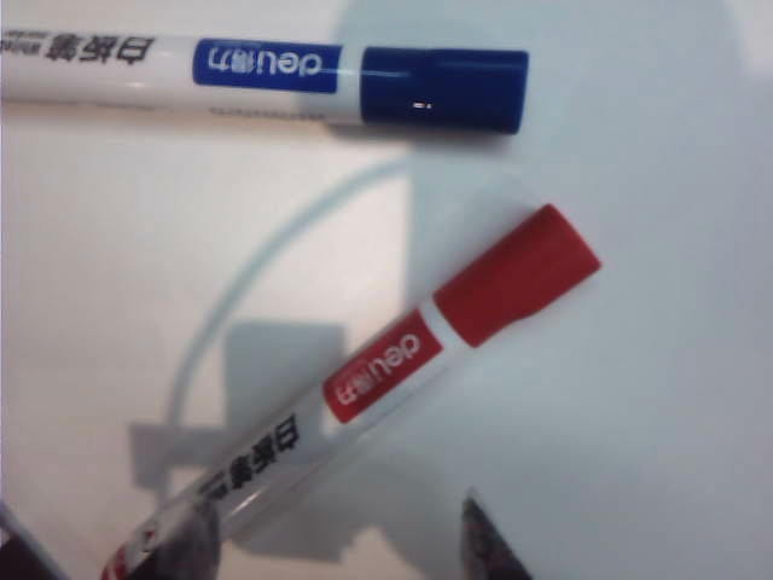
To get the red marker at x=544, y=256 centred in the shot as soon as possible, should the camera turn left or right?
Answer:
right
The gripper is over the red marker at x=544, y=256 and must go to the blue-capped white marker at x=333, y=83. Which way across the image should it move, left or right?
Answer:
left
